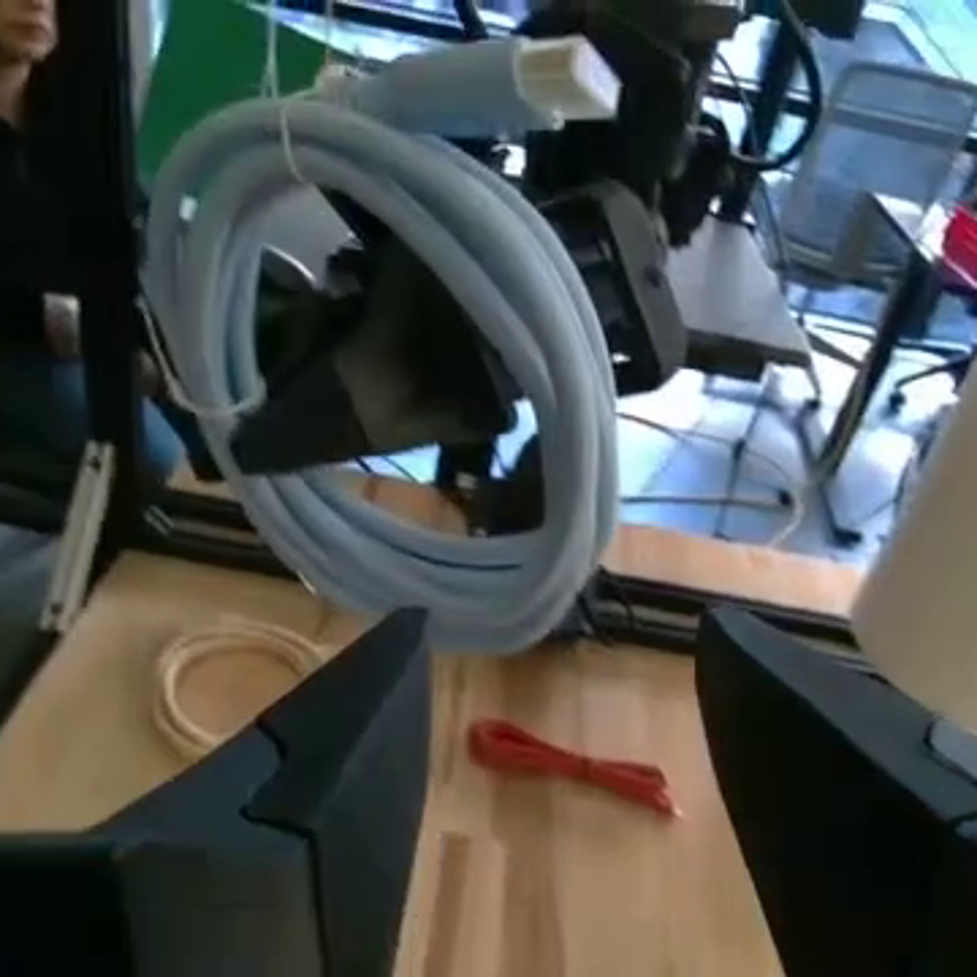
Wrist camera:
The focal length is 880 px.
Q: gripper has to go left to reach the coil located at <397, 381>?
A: Yes
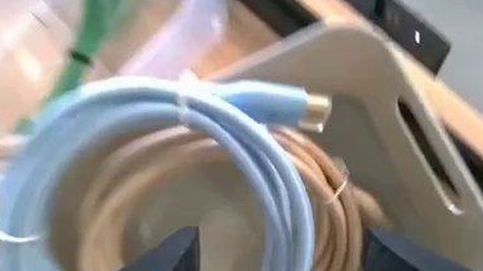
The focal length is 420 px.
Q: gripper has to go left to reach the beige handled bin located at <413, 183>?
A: No
